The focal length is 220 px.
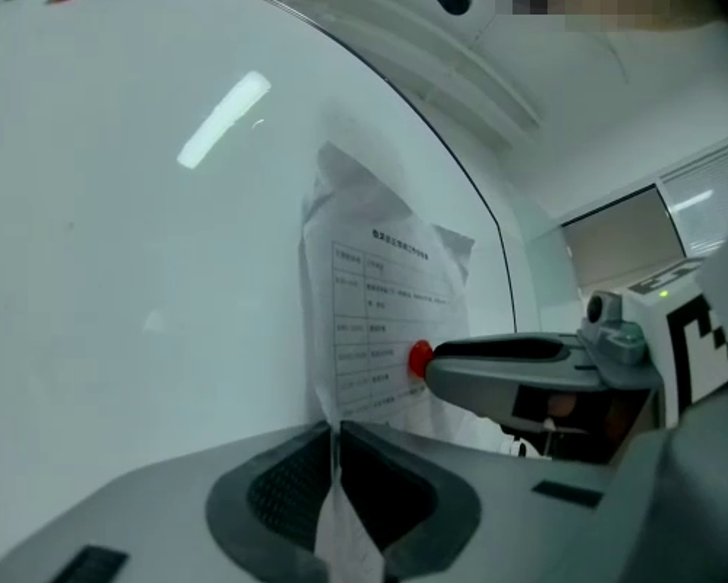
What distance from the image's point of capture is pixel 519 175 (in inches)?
72.12

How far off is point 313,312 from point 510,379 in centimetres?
10.3

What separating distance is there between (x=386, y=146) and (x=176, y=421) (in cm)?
27.1

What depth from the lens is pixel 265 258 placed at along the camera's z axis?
94 millimetres

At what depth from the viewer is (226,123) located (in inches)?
3.49

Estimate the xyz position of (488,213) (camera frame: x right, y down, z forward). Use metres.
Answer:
(0.357, -0.225, 0.590)

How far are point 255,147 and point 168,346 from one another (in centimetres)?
10.7

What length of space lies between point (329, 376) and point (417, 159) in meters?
0.285

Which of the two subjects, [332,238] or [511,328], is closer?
[332,238]

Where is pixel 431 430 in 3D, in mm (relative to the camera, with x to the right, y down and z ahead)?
(64, 122, 172)

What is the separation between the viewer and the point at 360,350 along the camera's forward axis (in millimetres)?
130

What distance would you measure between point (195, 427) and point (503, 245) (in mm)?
800

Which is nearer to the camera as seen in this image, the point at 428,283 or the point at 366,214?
the point at 366,214

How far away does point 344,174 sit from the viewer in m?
0.150

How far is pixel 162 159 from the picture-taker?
0.064m

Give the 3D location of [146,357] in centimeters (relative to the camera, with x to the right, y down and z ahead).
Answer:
(-7.3, 2.1, 5.1)

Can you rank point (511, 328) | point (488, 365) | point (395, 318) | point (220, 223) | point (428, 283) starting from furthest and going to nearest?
point (511, 328) > point (428, 283) > point (395, 318) > point (488, 365) > point (220, 223)

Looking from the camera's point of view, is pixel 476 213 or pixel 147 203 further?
pixel 476 213

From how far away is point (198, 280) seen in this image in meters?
0.070

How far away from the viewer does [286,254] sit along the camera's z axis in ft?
0.335

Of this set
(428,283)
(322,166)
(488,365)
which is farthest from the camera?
(428,283)

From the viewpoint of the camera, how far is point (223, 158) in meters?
0.085

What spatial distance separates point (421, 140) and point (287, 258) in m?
0.329
